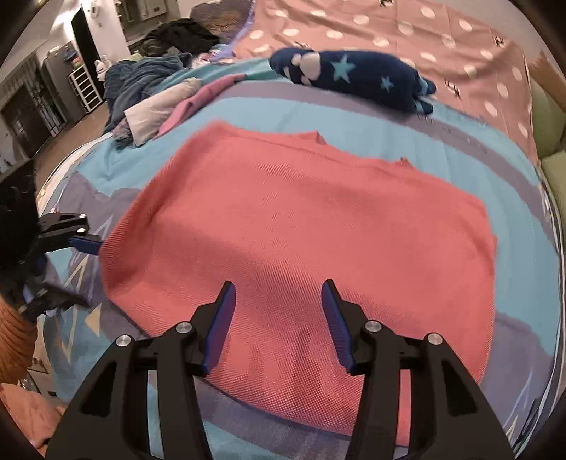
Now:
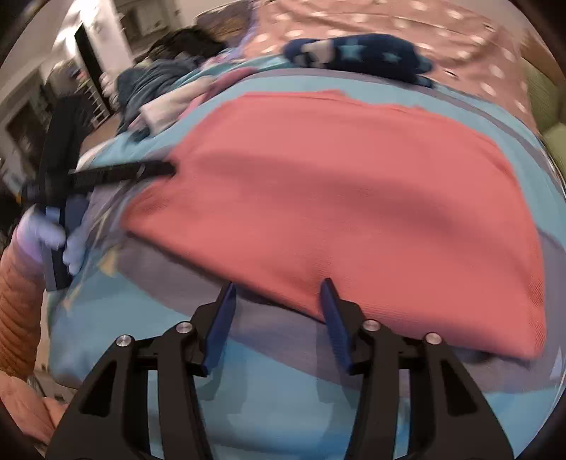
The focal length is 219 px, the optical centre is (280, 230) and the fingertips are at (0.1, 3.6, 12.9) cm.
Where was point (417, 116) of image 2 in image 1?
[399, 176]
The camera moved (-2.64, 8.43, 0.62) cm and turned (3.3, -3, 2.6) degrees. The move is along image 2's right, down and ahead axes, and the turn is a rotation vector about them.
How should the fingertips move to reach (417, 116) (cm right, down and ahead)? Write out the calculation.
In image 1: (399, 176)
Lens distortion: too large to triangulate
Depth by eye: about 19.6 cm
Right of the camera: about 16.5 cm
Down from the camera: about -13.6 cm
From the fingertips = (right, down, depth) - fingertips = (16.5, -13.6, 19.6) - (0.1, 3.6, 12.9) = (16.4, -17.2, 6.7) cm
Would closing now pinch that exact spot? no
